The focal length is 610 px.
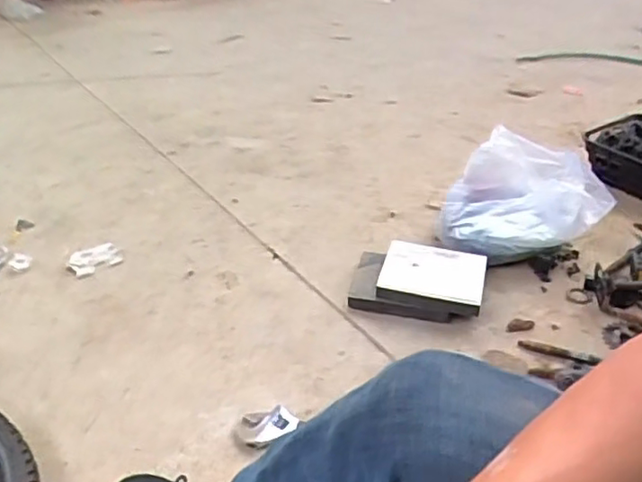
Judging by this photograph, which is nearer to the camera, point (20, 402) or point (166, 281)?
point (20, 402)

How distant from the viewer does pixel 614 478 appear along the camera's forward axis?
0.291m

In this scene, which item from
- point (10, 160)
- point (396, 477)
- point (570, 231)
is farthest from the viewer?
point (10, 160)

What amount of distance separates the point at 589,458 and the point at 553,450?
0.64 inches

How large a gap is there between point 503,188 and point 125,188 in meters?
0.919

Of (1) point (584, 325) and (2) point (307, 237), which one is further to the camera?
(2) point (307, 237)

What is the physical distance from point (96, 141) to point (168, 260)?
23.86 inches

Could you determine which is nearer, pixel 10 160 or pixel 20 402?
pixel 20 402

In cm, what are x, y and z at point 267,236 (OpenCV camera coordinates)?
(-11.9, -1.1, 135.3)

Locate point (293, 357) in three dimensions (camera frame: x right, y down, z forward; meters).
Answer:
(-0.046, 0.194, 1.024)

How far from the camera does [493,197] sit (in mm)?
1259

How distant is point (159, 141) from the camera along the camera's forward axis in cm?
176.4

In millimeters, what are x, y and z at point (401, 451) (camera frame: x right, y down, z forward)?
(51, 135, 394)

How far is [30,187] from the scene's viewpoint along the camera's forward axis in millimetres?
1531

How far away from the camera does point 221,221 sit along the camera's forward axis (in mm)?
1388

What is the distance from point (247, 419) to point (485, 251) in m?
0.567

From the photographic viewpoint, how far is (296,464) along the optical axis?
50.1 cm

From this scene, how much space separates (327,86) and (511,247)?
120.7 centimetres

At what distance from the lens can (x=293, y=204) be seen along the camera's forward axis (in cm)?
144.5

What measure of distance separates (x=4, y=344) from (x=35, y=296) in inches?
5.78

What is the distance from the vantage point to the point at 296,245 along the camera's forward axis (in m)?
1.310

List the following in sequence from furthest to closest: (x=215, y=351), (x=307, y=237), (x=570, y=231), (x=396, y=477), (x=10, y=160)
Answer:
(x=10, y=160) > (x=307, y=237) > (x=570, y=231) > (x=215, y=351) > (x=396, y=477)

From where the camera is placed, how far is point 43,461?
2.830ft
